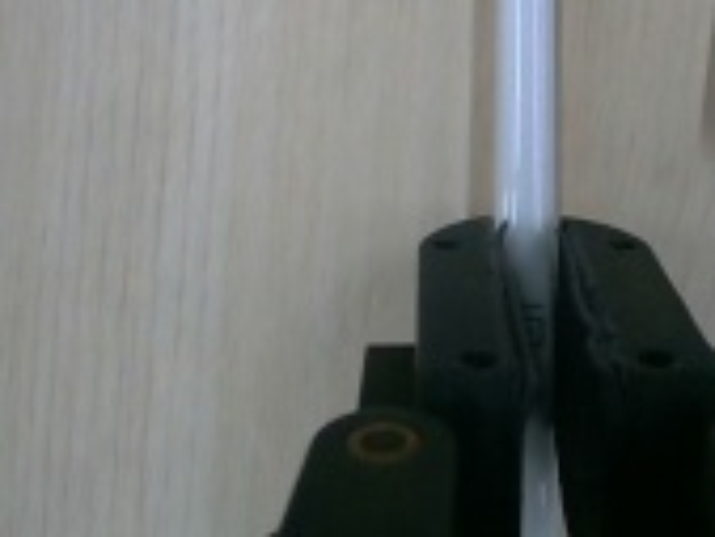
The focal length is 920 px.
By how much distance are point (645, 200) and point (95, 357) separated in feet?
0.234

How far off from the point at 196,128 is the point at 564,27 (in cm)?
4.8

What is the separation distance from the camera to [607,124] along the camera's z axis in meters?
0.112

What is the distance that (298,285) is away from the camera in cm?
11.6

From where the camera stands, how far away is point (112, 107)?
118 millimetres

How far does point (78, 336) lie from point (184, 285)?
15 millimetres

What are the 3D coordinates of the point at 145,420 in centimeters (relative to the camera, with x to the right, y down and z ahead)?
(-2.6, 1.9, 11.8)

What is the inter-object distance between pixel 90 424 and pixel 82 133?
36 mm

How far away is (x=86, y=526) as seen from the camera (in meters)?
0.119

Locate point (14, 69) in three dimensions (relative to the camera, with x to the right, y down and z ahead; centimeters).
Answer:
(-4.2, -2.5, 11.9)

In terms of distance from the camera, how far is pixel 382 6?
11.5 cm

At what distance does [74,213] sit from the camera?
0.119 meters

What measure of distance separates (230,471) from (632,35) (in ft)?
0.244

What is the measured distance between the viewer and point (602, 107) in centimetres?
11.3

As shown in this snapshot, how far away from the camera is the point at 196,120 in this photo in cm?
11.7

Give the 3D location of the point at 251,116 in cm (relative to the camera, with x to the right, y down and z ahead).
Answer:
(-1.3, -1.9, 11.7)

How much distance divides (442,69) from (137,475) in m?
0.063

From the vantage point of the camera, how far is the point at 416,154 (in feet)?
0.377
